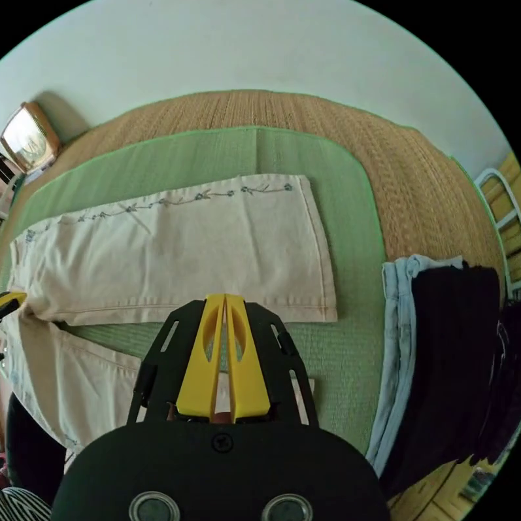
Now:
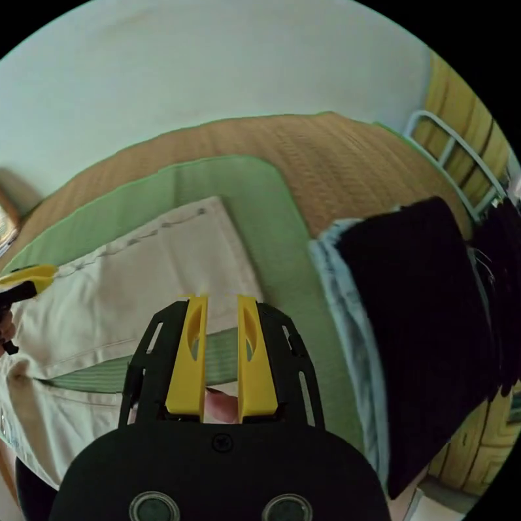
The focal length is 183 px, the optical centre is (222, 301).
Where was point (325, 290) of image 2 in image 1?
[386, 314]
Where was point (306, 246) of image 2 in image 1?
[382, 264]
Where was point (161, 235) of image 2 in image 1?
[239, 199]
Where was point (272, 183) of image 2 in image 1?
[360, 184]
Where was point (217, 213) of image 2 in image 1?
[304, 195]
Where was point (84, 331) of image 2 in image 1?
[125, 284]
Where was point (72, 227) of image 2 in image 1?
[123, 162]
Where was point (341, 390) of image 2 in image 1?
[368, 406]
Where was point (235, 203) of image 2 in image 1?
[323, 192]
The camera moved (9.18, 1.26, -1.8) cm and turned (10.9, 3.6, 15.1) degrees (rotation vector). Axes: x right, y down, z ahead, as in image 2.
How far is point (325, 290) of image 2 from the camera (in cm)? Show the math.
Match in image 1: (386, 314)
Lens distortion: too large to triangulate
Estimated depth ≈ 26.2 cm
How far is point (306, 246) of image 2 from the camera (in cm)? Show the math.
Match in image 1: (382, 264)
Lens distortion: too large to triangulate
Estimated depth ≈ 29.4 cm
